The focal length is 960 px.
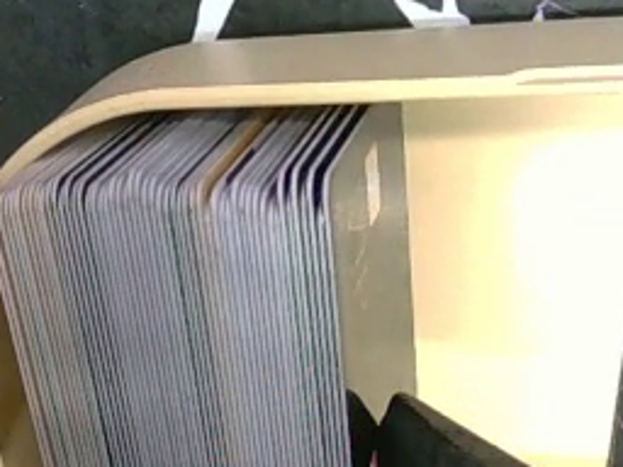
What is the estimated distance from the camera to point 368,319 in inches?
5.62

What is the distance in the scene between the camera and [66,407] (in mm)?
132

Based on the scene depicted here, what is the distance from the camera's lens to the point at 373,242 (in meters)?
0.146

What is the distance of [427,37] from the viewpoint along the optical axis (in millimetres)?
152

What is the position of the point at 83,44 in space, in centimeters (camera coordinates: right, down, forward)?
(-4.1, -3.4, 17.2)

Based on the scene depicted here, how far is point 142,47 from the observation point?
17.1 cm

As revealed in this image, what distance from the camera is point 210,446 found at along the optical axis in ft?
0.435

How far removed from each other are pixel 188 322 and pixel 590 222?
0.268ft

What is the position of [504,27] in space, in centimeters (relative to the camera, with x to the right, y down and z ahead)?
(2.9, -3.2, 15.6)

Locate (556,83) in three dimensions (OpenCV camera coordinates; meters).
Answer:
(0.030, -0.019, 0.128)

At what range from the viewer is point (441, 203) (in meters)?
0.175

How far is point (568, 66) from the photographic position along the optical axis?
0.130 m

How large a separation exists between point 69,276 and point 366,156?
1.79 inches

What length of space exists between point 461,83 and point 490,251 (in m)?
0.056

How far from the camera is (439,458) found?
0.120 metres
